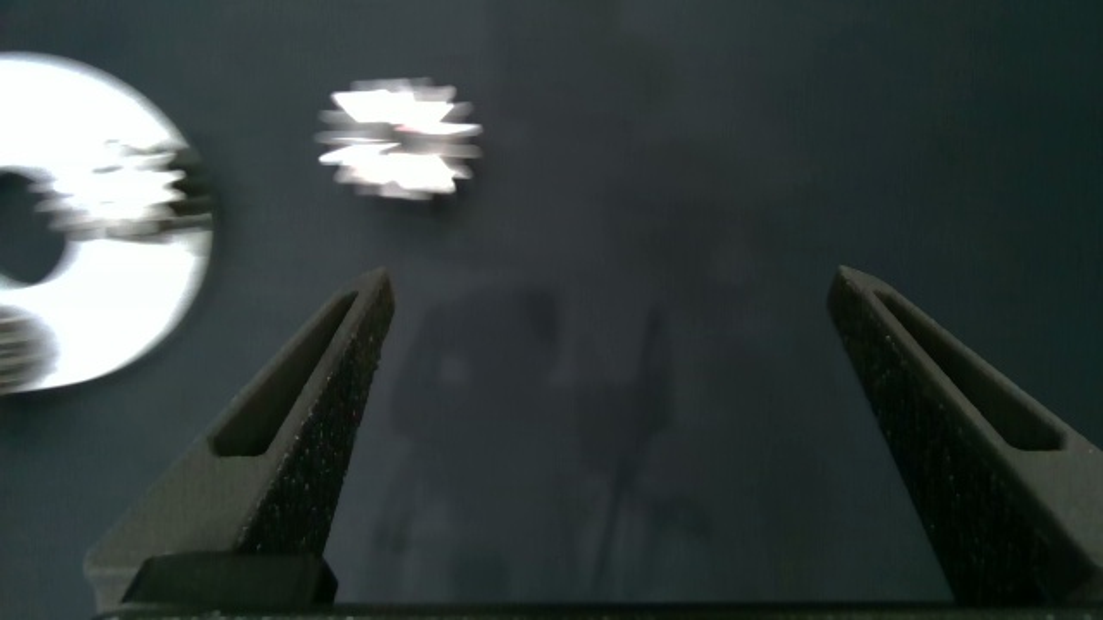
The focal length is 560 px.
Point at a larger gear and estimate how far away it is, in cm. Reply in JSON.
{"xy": [400, 138], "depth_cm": 23.0}
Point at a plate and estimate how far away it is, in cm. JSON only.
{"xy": [104, 293], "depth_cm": 23.3}
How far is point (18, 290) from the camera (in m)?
0.23
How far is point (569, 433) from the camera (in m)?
0.27
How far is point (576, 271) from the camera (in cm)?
26.3
